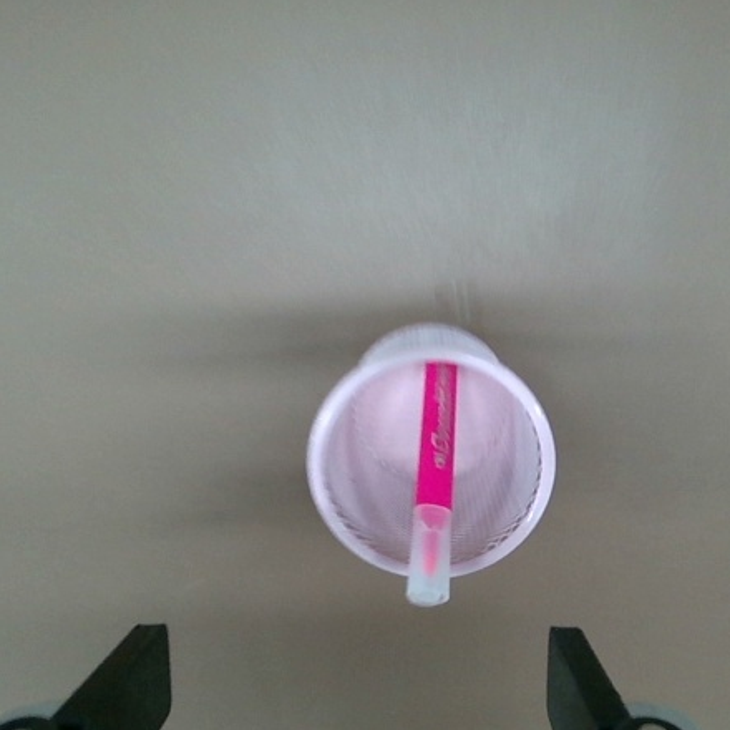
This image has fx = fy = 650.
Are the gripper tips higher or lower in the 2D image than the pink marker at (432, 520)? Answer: lower
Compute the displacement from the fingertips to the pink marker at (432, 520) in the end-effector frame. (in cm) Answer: right: 2.2 / up: 0.8 / forward: 8.4
